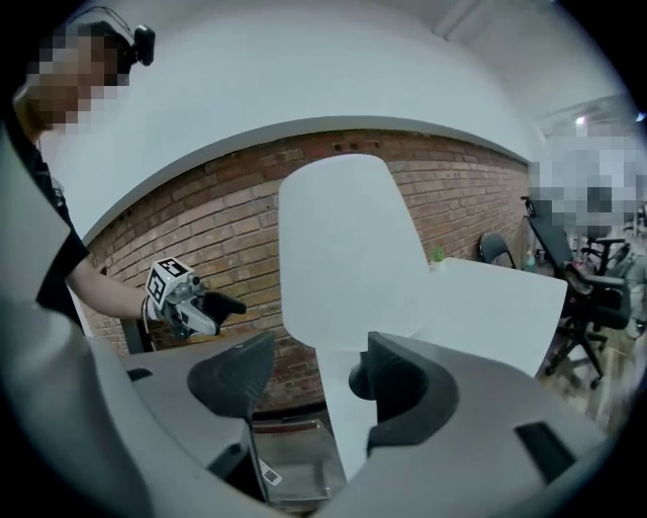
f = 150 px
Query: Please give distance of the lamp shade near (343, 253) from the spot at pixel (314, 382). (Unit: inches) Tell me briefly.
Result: 35.9 inches or so.
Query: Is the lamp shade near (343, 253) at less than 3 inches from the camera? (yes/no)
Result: No.
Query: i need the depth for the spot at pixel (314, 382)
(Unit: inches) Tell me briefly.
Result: Depth: 28.0 inches.
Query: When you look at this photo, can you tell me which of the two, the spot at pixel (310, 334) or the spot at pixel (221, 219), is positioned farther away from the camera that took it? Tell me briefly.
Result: Probably the spot at pixel (221, 219).
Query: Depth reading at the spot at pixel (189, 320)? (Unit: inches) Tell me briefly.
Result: Estimated at 7.7 inches.
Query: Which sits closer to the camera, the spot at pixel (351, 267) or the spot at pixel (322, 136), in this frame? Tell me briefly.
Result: Closer: the spot at pixel (351, 267)
